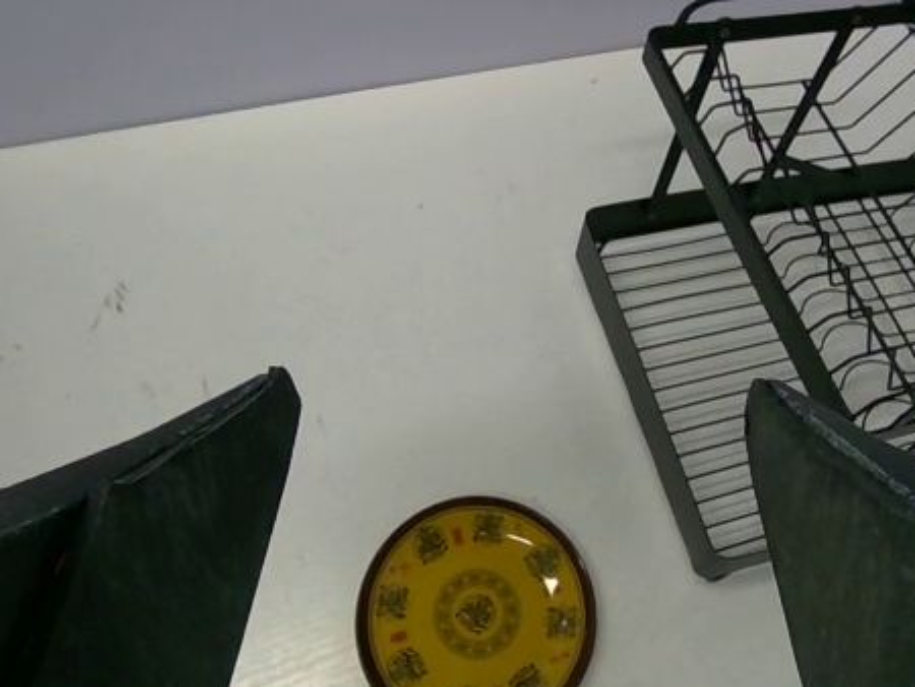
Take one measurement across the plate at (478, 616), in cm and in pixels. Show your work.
Actual span ≈ 15.0 cm
Edges: (358, 621), (594, 621)
Span in the image = 594 - 358 = 236 px
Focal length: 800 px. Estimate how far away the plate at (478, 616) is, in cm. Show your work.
Distance = focal length × actual span / span in the image = 800 × 15.0 / 236 = 50.8 cm
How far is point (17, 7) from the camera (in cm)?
56.8
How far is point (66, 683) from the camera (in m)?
0.081
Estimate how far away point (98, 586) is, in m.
0.087
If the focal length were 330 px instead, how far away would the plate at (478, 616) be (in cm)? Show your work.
Distance = focal length × actual span / span in the image = 330 × 15.0 / 236 = 21.0 cm
